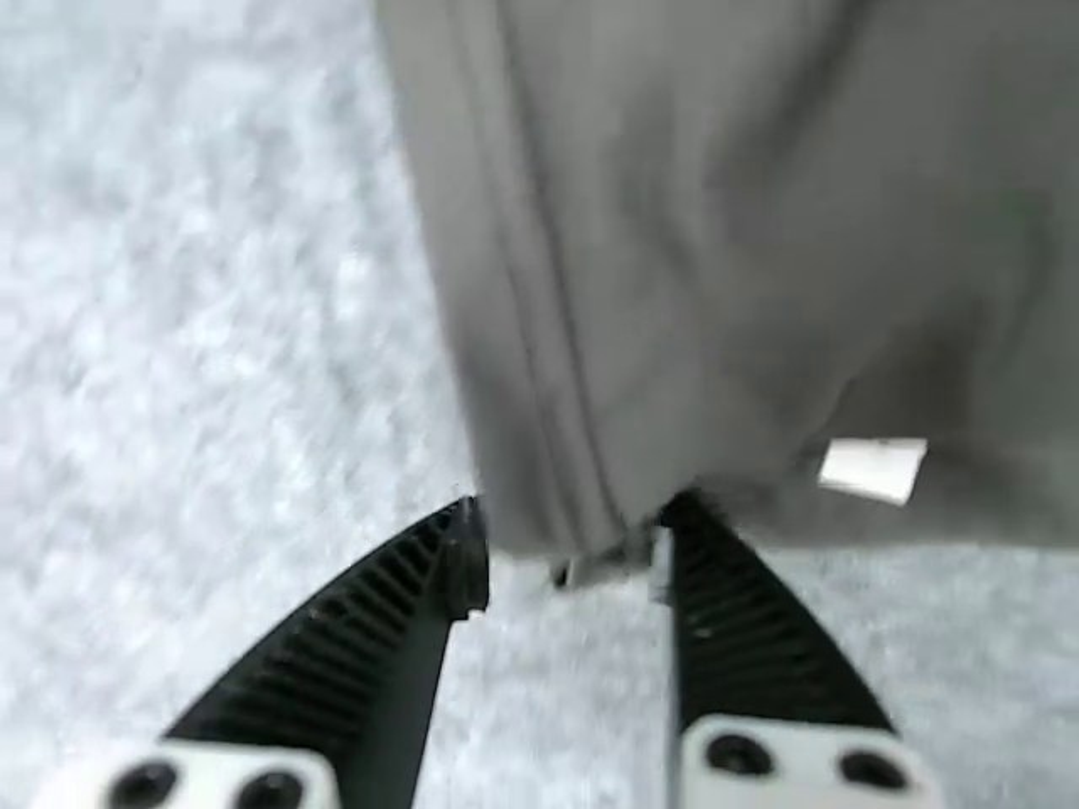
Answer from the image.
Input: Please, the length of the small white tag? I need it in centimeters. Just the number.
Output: 1.5
